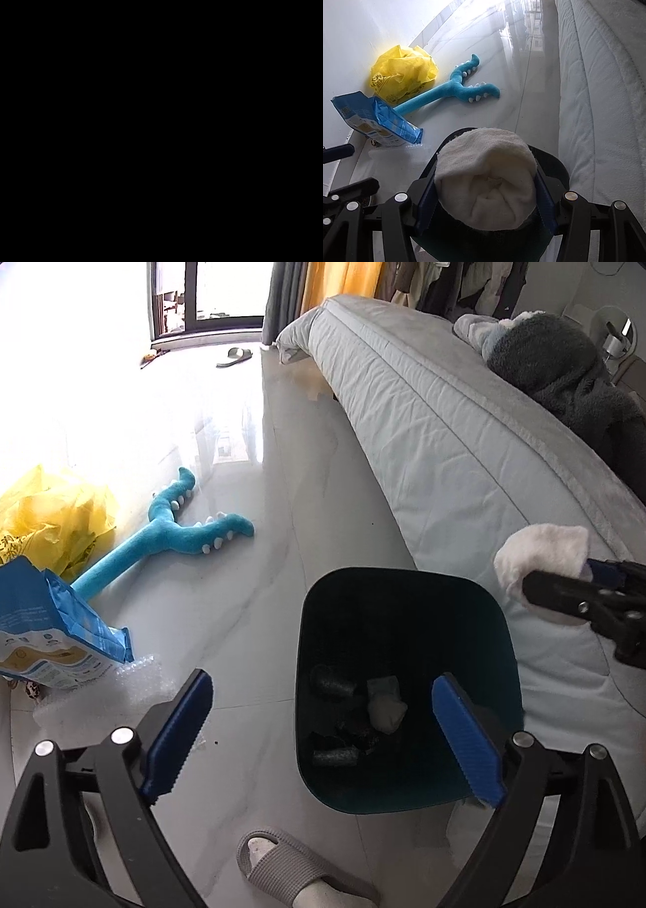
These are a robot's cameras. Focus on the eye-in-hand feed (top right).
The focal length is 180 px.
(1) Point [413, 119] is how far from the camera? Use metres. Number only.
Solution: 0.724
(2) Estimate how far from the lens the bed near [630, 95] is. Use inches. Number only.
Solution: 4.1
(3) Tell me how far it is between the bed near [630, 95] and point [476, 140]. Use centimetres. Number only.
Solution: 12.7
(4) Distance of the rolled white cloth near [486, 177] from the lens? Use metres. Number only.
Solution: 0.092
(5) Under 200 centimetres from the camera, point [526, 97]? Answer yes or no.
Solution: yes
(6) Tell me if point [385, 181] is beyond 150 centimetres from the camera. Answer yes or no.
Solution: no
